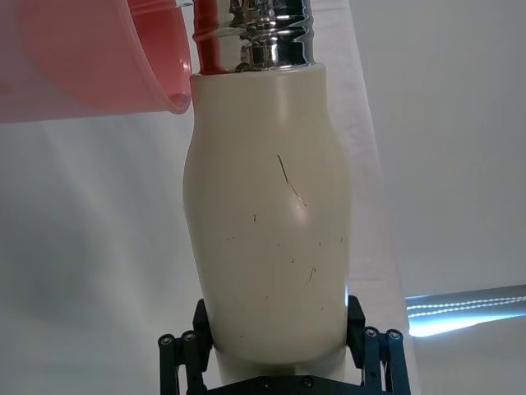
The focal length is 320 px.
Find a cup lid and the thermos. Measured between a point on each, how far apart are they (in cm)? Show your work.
Cup lid: at (99, 58), depth ≈ 8.7 cm
Thermos: at (267, 223), depth ≈ 10.9 cm
Offset across the image ≈ 6.5 cm
Depth offset = 10.9 - 8.7 = 2.2 cm
Distance = √(offset across the image² + depth offset²) = √(6.5² + 2.2²) = 6.9 cm
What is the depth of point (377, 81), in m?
0.68
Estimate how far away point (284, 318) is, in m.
0.13
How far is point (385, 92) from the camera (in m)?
0.68
